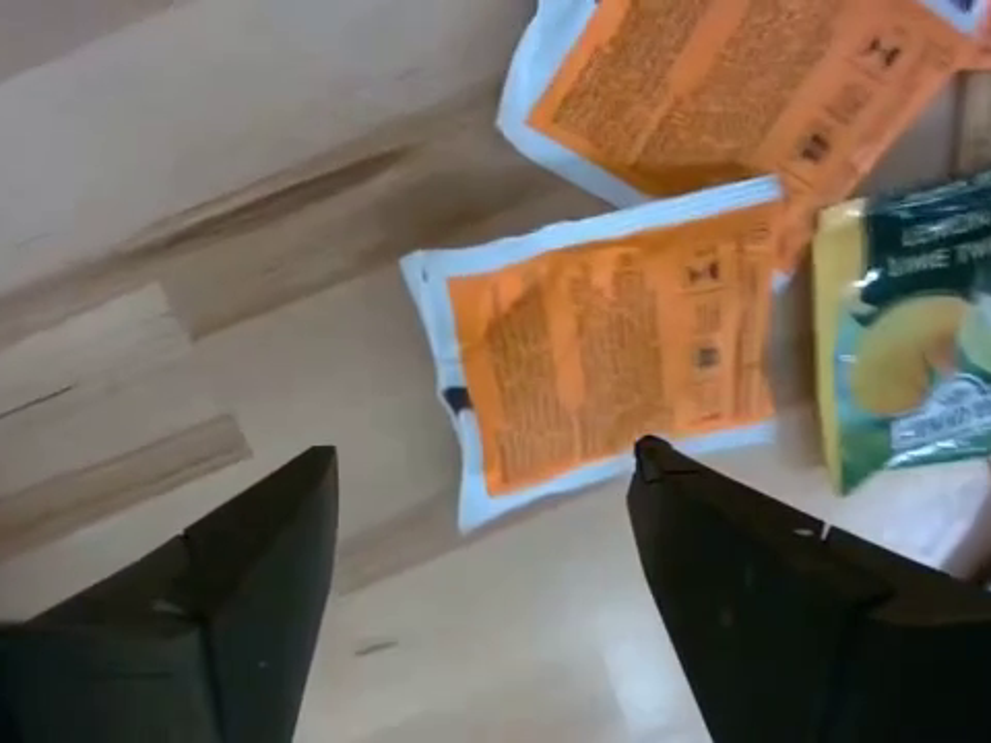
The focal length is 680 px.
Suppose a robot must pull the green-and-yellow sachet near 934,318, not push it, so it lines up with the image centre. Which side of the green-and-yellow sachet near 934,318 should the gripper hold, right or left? left
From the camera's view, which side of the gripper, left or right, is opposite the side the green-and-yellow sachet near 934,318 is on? left
